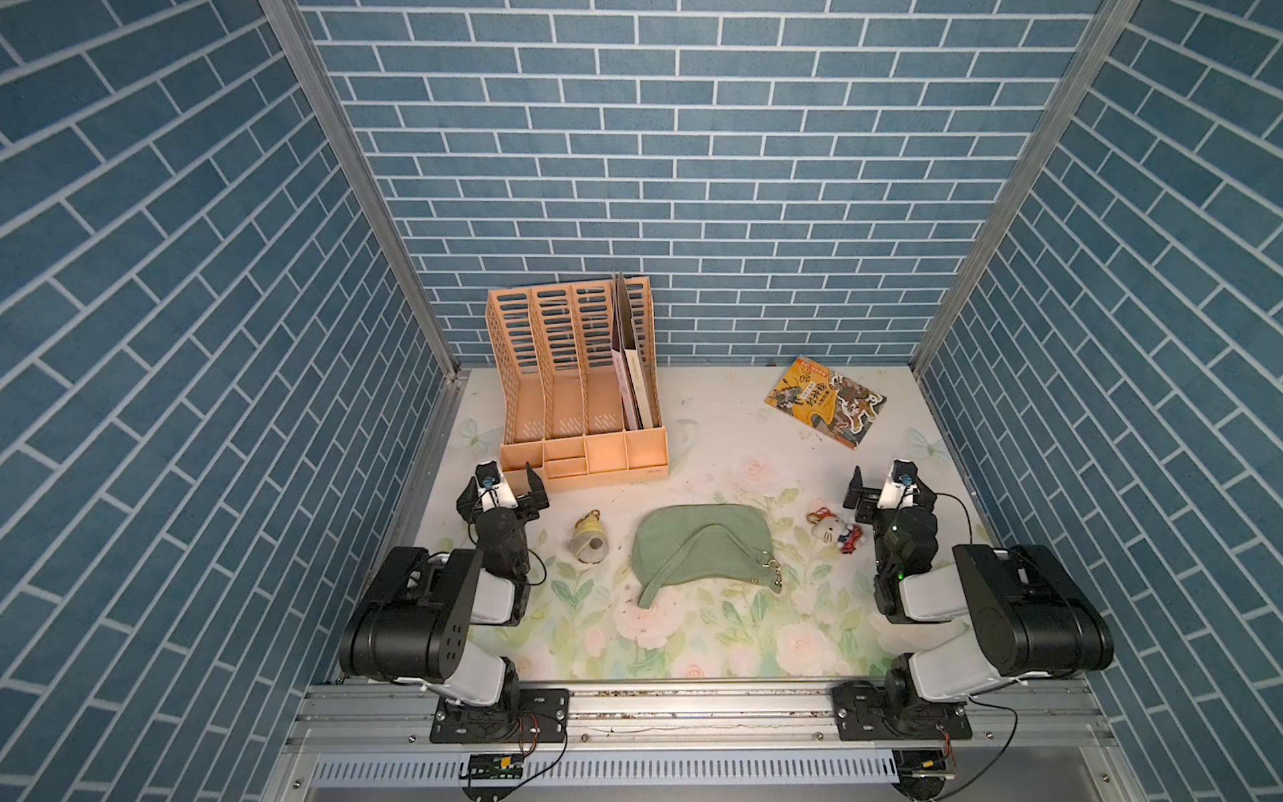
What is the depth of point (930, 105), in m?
0.82
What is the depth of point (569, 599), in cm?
86.8
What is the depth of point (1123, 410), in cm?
71.7
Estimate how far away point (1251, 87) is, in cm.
55.9
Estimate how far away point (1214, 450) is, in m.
0.60
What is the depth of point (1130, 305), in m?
0.70
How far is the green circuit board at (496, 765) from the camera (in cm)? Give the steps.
Real span: about 8.0 cm
Endpoints: (470, 765), (523, 765)
Apparent span = 523 - 470 = 53 px
Focal length: about 490 px
Depth = focal length * real span / apparent span = 490 * 8.0 / 53 = 74.0 cm
